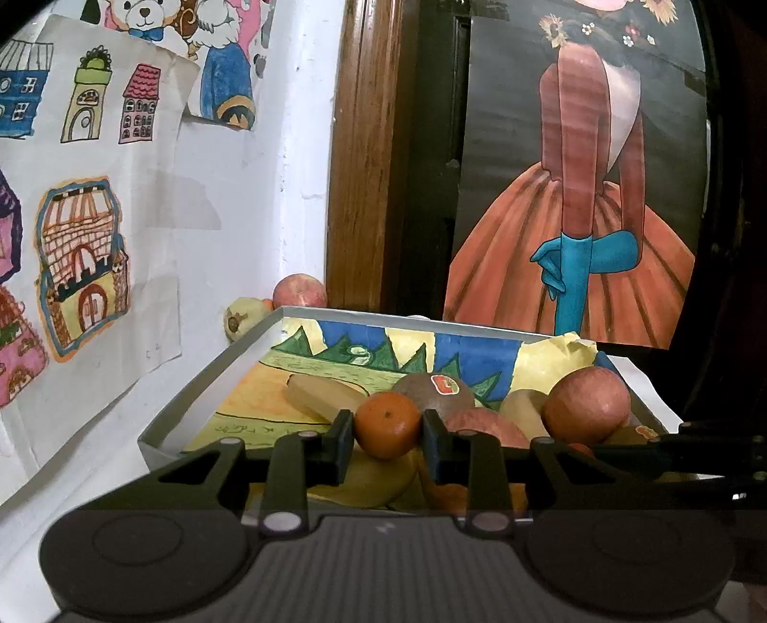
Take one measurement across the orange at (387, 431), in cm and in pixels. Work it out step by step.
True size ≈ 3.0 cm
Edge pixels: (387, 391), (387, 460)
Apparent size = 460 − 391 = 69 px
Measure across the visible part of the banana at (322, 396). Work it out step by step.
True size ≈ 2.8 cm
Edge pixels: (313, 412), (333, 379)
Apparent size = √((333 − 313)² + (412 − 379)²) = 39 px
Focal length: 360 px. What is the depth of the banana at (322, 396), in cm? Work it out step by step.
Depth = focal length × true size ÷ apparent size = 360 × 2.8 ÷ 39 = 25.8 cm
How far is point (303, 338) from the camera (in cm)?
37.5
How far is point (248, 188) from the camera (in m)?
0.348
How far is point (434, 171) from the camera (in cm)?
59.1
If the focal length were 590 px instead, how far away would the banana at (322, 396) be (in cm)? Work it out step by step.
Depth = focal length × true size ÷ apparent size = 590 × 2.8 ÷ 39 = 42.4 cm
